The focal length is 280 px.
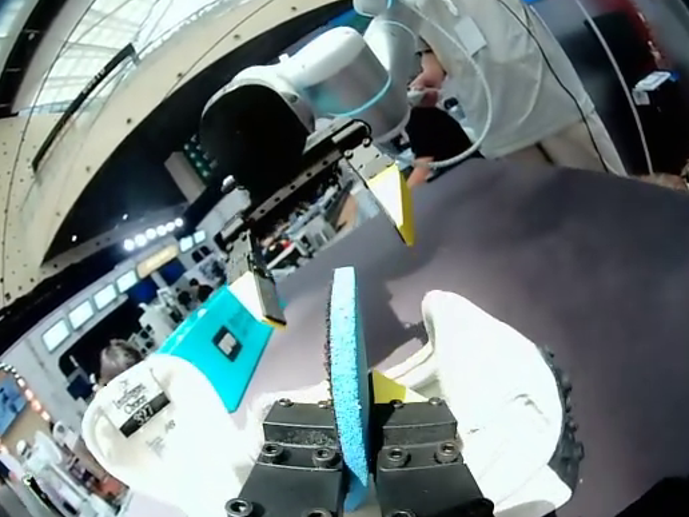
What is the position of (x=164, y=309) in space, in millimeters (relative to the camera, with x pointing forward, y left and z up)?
(4833, 3653, -999)

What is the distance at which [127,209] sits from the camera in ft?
16.57

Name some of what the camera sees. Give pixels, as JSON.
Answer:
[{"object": "blue insole", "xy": [346, 365]}]

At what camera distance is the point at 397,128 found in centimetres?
36.5

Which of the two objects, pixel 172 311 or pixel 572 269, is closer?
pixel 572 269

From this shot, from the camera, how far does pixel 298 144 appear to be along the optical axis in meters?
0.20

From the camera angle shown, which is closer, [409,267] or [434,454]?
[434,454]

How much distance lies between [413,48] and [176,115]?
6542 mm

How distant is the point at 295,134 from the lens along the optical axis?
0.628ft

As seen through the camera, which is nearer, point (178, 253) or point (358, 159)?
point (358, 159)

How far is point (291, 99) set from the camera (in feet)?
0.81

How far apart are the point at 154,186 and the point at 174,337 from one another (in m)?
6.48

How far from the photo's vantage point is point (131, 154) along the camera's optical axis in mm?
4709

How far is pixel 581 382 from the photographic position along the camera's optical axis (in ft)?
0.38

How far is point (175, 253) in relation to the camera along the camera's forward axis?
587.2 centimetres

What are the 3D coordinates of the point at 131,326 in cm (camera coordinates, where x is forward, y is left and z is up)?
(456.6, 449.3, -138.3)

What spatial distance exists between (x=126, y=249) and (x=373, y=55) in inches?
275.58

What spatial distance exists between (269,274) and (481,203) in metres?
0.40
